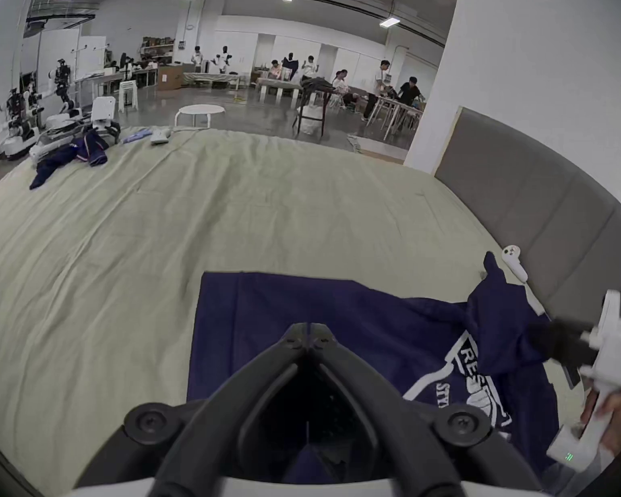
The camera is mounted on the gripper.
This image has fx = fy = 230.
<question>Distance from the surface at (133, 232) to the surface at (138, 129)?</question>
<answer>Approx. 76.3 cm</answer>
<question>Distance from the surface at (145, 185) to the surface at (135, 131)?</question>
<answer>Approx. 55.8 cm</answer>
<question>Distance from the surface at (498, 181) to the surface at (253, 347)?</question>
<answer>Approx. 90.5 cm</answer>
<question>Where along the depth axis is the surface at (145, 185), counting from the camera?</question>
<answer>Approx. 43.4 cm</answer>
